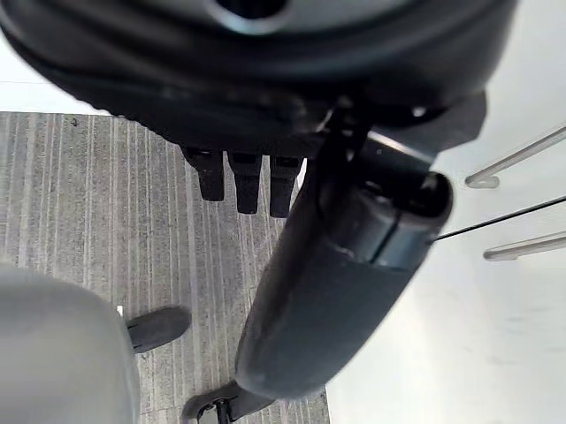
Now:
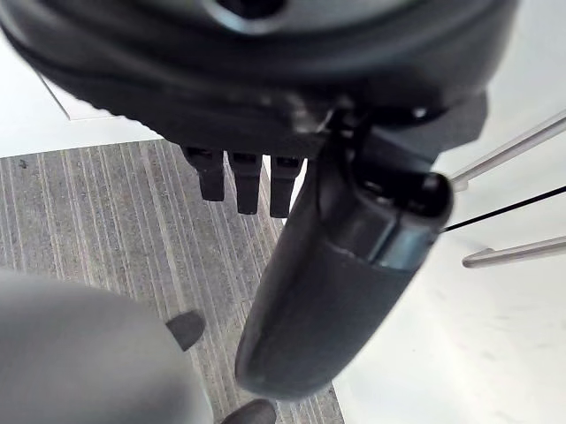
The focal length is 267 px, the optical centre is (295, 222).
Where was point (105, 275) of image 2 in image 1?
[129, 237]
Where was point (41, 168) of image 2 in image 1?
[90, 129]
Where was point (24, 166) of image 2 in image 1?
[75, 124]
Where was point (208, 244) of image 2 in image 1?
[228, 226]
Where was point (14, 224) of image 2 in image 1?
[56, 175]
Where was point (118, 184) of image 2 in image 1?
[156, 156]
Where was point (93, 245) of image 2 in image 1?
[123, 207]
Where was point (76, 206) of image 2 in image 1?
[115, 169]
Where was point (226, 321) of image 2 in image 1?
[232, 304]
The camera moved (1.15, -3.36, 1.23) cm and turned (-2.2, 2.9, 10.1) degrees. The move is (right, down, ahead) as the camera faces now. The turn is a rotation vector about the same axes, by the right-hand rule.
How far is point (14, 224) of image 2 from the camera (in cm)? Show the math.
Same point in image 1: (56, 175)
Lens distortion: small
Without the rotation = (56, 175) rotated by (2.2, -2.9, -10.1) degrees = (23, 208)
Shift in y = 208 − 224 = -16 px
Pixels from centre = 208 − 222 = -14 px
Depth = (focal length × move down − pixels from centre × move ahead) ÷ shift = (267 × (-3.36) − (-14) × 1.23) ÷ (-16) = (-897.12 − (-17.22)) ÷ (-16) = -879.9 ÷ (-16) = 55.0 cm
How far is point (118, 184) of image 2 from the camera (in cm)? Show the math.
Same point in image 1: (156, 156)
Lens distortion: small
Without the rotation = (156, 156) rotated by (2.2, -2.9, -10.1) degrees = (126, 171)
Shift in y = 171 − 184 = -13 px
Pixels from centre = 171 − 222 = -51 px
Depth = (focal length × move down − pixels from centre × move ahead) ÷ shift = (267 × (-3.36) − (-51) × 1.23) ÷ (-13) = (-897.12 − (-62.73)) ÷ (-13) = -834.39 ÷ (-13) = 64.2 cm
